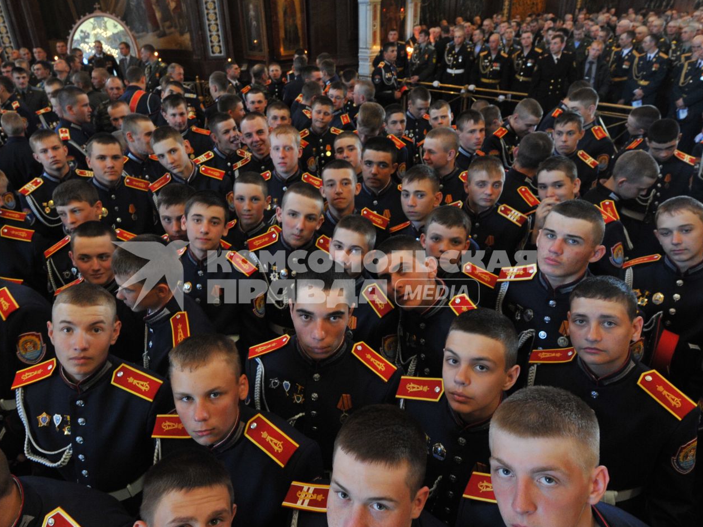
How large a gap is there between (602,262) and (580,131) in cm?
239

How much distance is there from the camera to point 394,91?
42.5ft

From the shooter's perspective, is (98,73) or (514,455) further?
(98,73)

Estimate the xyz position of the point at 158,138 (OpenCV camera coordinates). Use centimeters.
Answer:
(-226, -146, 560)

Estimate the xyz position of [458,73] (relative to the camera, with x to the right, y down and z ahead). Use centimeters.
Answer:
(273, -493, 1300)

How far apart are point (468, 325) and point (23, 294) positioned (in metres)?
2.86

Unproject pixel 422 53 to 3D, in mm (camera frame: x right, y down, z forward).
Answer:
(1861, -5650, 13453)

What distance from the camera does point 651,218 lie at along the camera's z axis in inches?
203

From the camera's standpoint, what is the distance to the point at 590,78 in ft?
41.9

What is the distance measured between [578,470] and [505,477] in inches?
9.1

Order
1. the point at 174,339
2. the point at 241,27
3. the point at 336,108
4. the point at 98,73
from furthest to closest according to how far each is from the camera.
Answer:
the point at 241,27 > the point at 98,73 > the point at 336,108 > the point at 174,339

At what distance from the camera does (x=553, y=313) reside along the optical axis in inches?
132

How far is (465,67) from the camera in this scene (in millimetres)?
12935

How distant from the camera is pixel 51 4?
47.2 ft

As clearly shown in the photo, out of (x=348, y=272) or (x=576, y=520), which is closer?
(x=576, y=520)

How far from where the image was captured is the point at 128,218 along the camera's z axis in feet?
17.2

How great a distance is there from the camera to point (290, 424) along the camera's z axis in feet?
9.41

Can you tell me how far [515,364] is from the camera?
2.56 meters

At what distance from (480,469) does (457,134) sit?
467 centimetres

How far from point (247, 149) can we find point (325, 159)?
3.77ft

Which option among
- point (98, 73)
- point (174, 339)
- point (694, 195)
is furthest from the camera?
point (98, 73)

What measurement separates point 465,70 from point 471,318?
11.9 meters

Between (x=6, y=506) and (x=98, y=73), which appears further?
(x=98, y=73)
